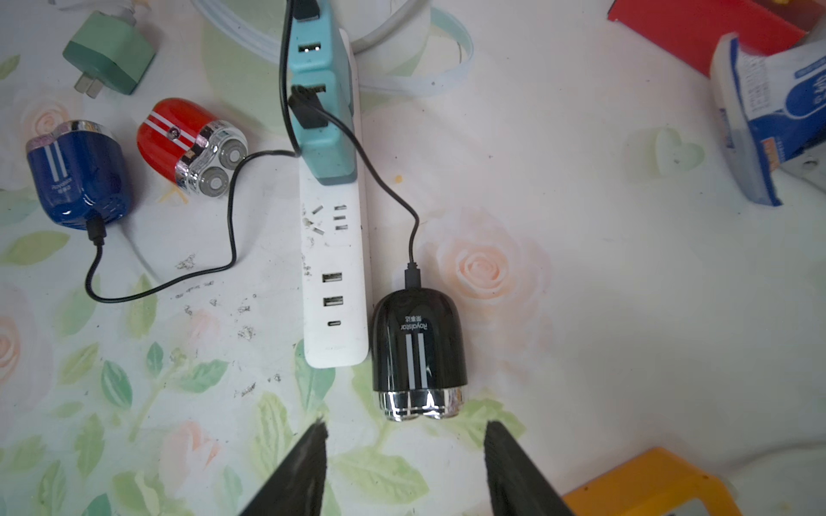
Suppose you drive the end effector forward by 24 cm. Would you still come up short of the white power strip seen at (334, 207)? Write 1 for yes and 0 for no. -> 0
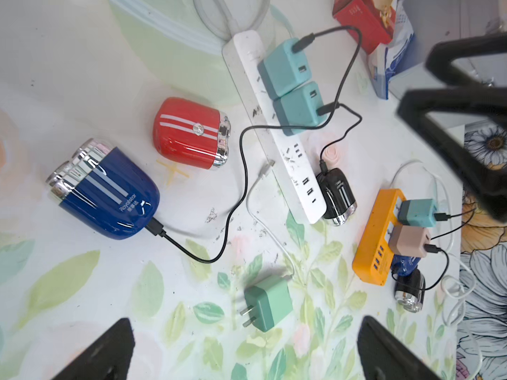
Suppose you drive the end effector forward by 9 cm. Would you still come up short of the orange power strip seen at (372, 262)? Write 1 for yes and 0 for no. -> 1
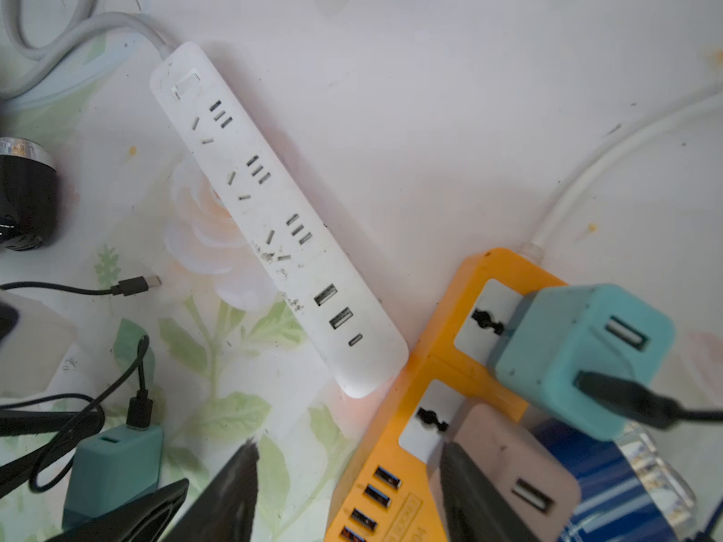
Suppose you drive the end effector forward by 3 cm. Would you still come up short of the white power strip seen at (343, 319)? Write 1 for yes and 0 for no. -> 1
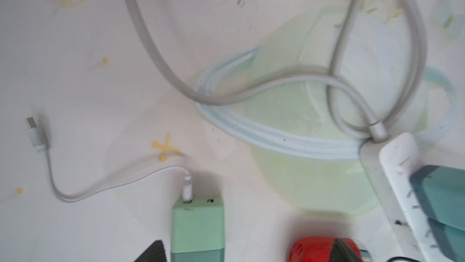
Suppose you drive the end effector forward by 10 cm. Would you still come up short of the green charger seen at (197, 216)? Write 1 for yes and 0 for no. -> 0
